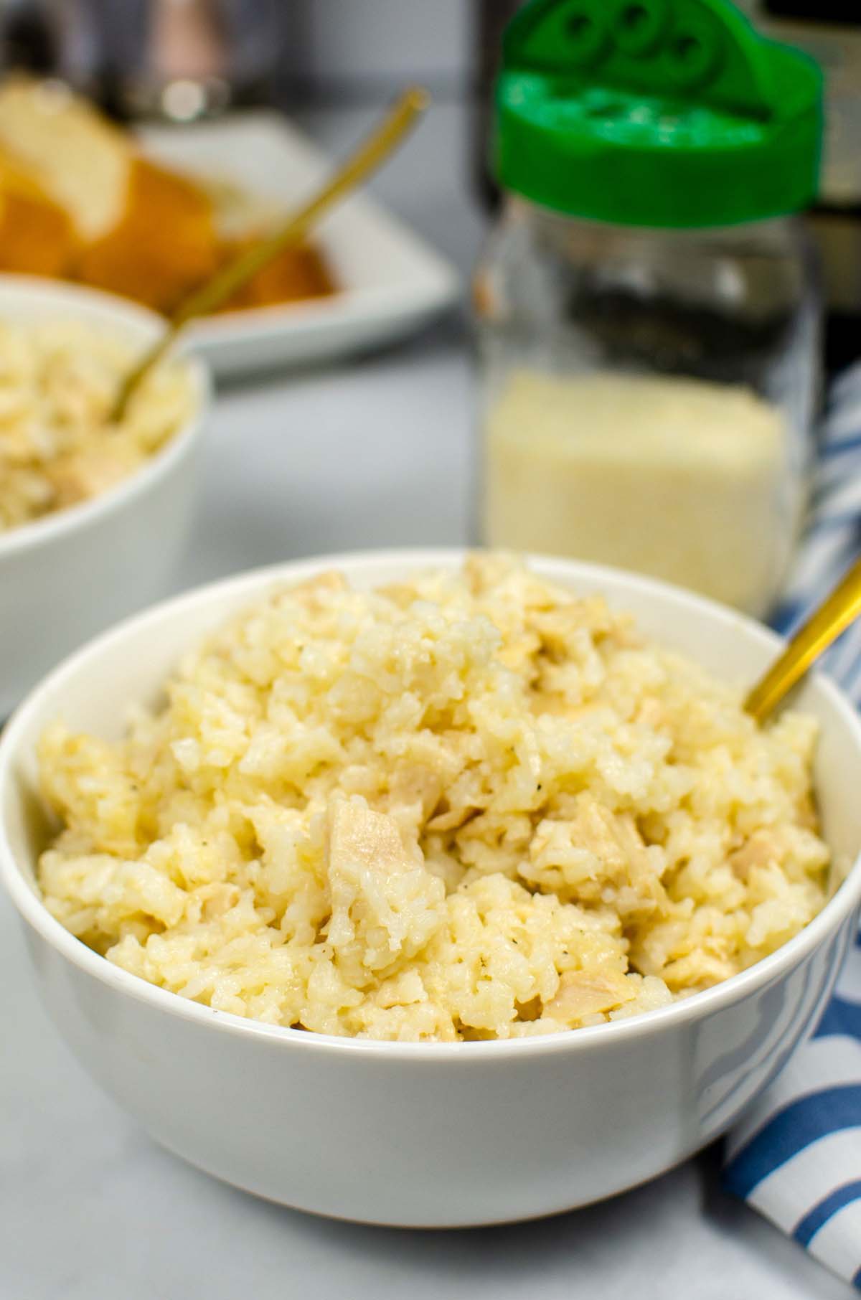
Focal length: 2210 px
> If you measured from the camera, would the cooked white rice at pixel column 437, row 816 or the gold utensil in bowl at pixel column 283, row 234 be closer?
The cooked white rice.
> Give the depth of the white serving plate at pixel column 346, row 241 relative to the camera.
About 75.8cm.
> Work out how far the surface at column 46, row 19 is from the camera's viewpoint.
About 90.1cm.
